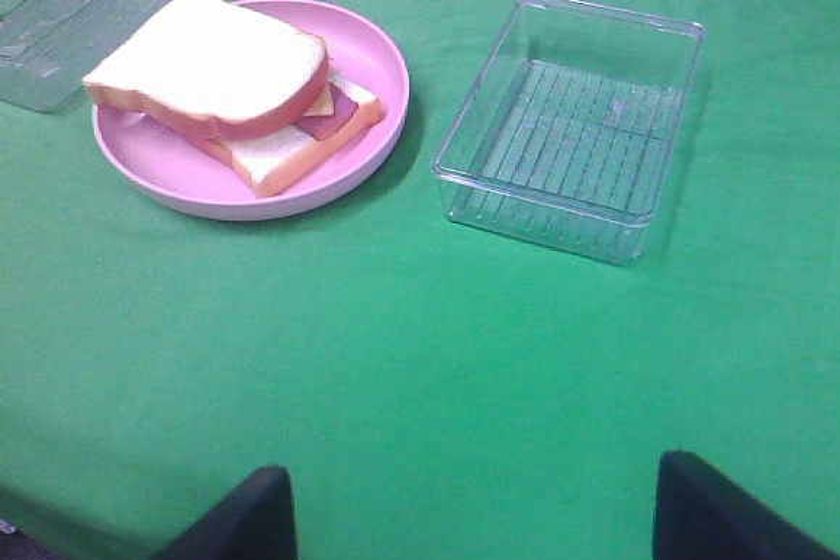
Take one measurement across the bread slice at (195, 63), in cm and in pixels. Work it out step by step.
Physical size ≈ 13.0 cm
Edges: (127, 39), (310, 105)
Apparent size = √((310 − 127)² + (105 − 39)²) = 195 px
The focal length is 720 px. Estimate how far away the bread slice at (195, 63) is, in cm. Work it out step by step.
Depth = focal length × physical size / apparent size = 720 × 13.0 / 195 = 48.0 cm
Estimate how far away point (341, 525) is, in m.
0.351
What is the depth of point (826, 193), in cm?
47.0
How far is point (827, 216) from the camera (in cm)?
45.9
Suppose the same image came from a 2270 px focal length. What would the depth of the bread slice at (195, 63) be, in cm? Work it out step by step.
Depth = focal length × physical size / apparent size = 2270 × 13.0 / 195 = 151.3 cm
